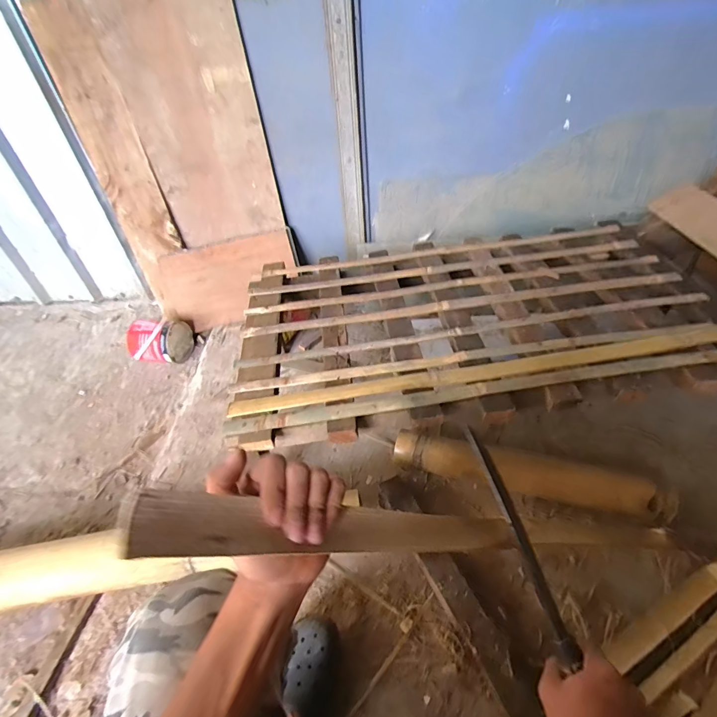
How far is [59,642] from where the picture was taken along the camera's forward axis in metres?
0.790

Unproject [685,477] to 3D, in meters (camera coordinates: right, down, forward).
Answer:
(0.792, 0.288, 0.928)

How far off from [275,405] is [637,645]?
793 mm

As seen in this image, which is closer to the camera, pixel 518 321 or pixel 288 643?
pixel 288 643

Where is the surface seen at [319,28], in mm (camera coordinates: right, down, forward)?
(-119, -1003, 1165)

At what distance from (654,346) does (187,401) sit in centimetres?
126.0

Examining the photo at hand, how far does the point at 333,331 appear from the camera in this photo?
0.942m

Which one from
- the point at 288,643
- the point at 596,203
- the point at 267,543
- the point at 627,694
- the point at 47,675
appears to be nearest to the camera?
the point at 267,543

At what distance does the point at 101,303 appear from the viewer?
172.1 cm

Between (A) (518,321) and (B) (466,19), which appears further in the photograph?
(B) (466,19)

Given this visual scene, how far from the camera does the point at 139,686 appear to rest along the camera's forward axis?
31.9cm

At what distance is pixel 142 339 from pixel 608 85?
169.0 cm

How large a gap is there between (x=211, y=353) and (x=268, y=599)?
1.207 m

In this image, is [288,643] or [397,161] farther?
[397,161]

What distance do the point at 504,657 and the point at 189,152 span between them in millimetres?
1555

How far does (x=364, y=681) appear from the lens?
0.695 metres

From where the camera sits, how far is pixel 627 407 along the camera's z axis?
109.2cm

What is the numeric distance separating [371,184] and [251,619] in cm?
132.8

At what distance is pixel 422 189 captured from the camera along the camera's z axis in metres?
1.354

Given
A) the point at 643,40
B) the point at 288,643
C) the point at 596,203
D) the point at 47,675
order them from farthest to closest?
the point at 596,203 > the point at 643,40 > the point at 47,675 > the point at 288,643

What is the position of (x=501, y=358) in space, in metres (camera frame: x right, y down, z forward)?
(0.304, 0.001, 0.815)

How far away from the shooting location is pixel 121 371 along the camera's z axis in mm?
1368

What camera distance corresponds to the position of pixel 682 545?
2.667 feet
